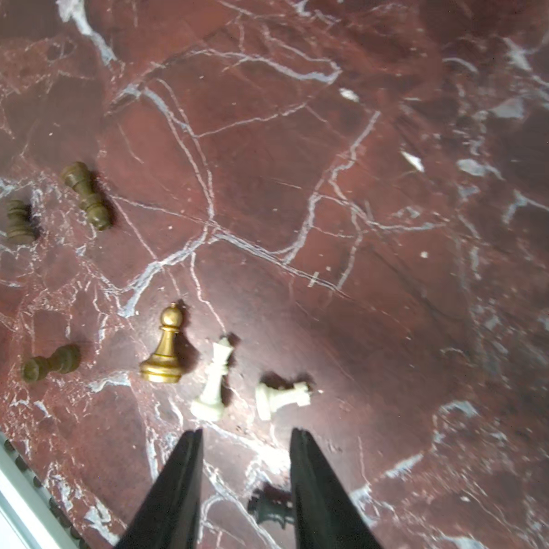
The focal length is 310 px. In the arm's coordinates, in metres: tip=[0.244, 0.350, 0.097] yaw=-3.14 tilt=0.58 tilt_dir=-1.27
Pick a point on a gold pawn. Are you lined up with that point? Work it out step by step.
Gold pawn: pixel (164, 349)
Spot straight below the gripper: (272, 377)
Offset right in the image ≈ -0.061 m
Offset up in the image ≈ 0.014 m
Image right, in the arm's axes = (cos(yaw), sin(yaw)) = (cos(-3.14), sin(-3.14)) = (-1.000, -0.002)
Image up, in the arm's axes = (-sin(yaw), cos(yaw)) = (0.002, -1.000)
Move = offset right · image right + offset up · image up = -0.061 · (-1.000, -0.002) + 0.014 · (0.002, -1.000) = (0.061, -0.014) m
Target = tip + move = (0.244, 0.350) + (0.061, -0.014) = (0.305, 0.336) m
Distance to move = √(0.061² + (-0.014)²) = 0.063 m
Lined up (within 0.02 m)? 0.063 ≥ 0.02, so no
